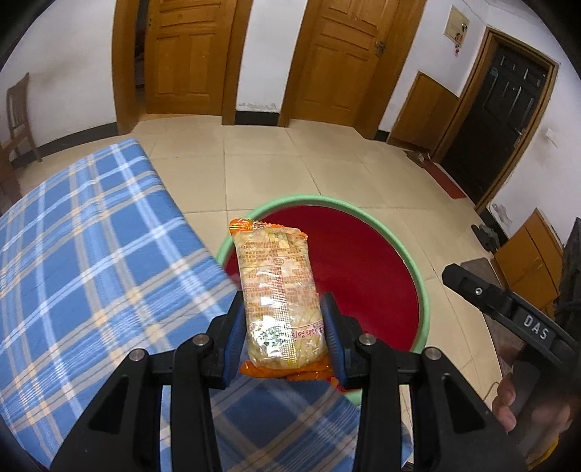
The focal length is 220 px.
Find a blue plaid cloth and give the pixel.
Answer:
(90, 255)

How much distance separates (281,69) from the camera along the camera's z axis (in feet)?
4.230

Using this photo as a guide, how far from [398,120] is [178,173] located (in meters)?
2.039

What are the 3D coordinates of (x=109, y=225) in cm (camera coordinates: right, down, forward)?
(-18.6, -1.5, 17.8)

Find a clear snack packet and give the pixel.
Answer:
(277, 287)

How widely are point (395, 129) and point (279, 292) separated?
2.404m

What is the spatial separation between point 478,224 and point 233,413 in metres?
2.320

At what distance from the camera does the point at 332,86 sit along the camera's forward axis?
1.663 metres

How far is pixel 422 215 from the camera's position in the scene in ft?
4.328

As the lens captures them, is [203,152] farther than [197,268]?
Yes

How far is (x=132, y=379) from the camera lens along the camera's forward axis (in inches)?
1.89

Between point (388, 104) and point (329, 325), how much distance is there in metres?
2.226

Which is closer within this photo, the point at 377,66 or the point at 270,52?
the point at 270,52

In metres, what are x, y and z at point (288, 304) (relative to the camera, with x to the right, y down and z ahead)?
(0.000, 0.031, 0.106)

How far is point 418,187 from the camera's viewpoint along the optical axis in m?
1.559

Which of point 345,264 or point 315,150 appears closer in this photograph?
point 345,264

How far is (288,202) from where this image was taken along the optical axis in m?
0.277

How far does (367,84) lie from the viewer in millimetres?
1685

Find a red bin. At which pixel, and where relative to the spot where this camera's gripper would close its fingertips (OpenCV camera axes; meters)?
[316, 199], offset (0.037, -0.087, 0.155)

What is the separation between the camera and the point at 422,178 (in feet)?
5.657
